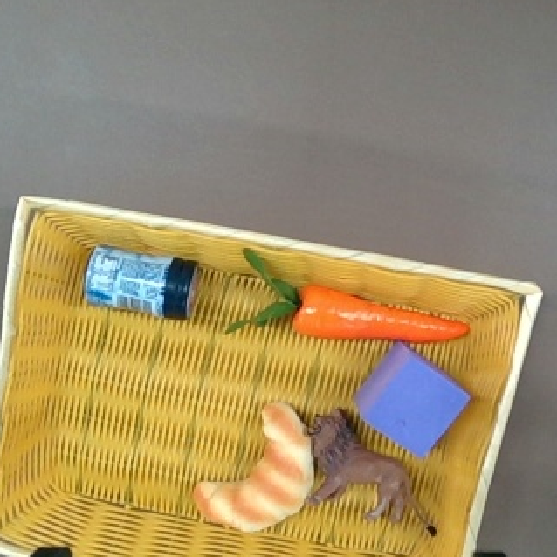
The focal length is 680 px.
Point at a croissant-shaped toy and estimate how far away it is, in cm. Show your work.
Pixel: (252, 505)
Opposite edges: (224, 525), (306, 430)
Size in the image = √((306 − 224)² + (525 − 430)²) = 125 px
Real size ≈ 10.4 cm
Depth = focal length × real size / size in the image = 680 × 10.4 / 125 = 56.6 cm
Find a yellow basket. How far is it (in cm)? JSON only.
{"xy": [123, 409], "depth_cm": 57.2}
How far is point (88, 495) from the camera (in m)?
0.584
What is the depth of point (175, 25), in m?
0.536
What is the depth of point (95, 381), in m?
0.569
